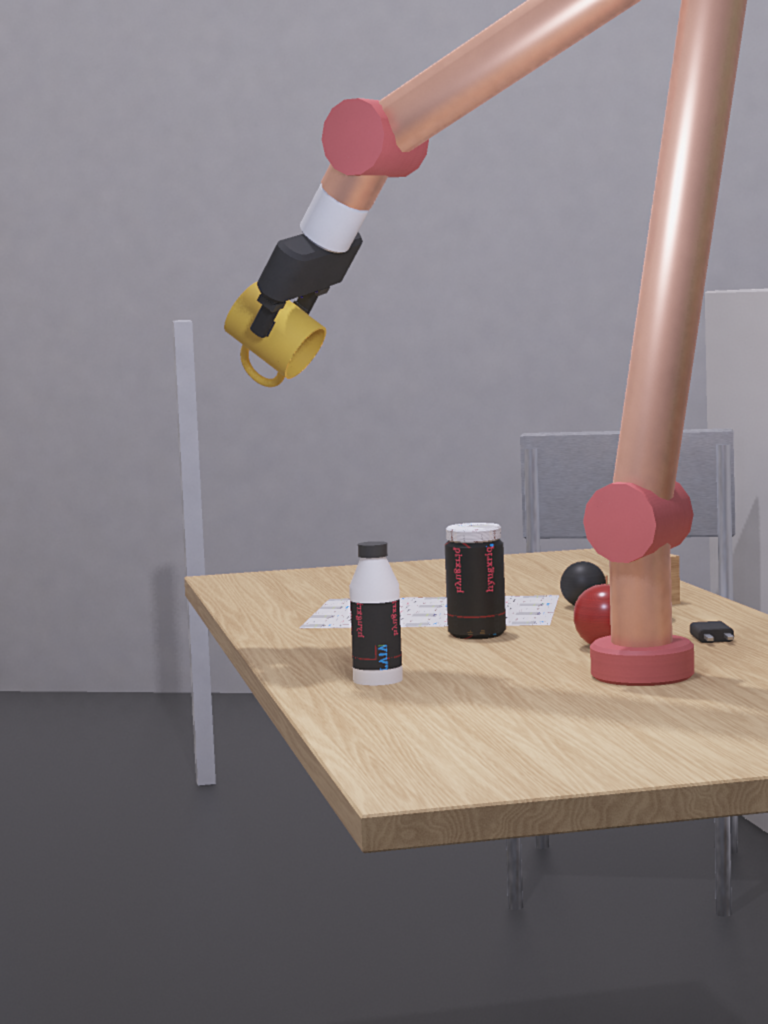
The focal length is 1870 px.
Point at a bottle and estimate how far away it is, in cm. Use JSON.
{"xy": [375, 618], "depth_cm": 187.1}
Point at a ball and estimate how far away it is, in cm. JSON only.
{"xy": [580, 579], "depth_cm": 225.9}
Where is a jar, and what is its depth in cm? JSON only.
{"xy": [475, 581], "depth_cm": 209.1}
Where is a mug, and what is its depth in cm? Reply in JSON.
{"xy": [282, 342], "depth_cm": 204.0}
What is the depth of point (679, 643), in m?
1.852
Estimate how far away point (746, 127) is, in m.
4.964
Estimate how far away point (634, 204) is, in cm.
505.0
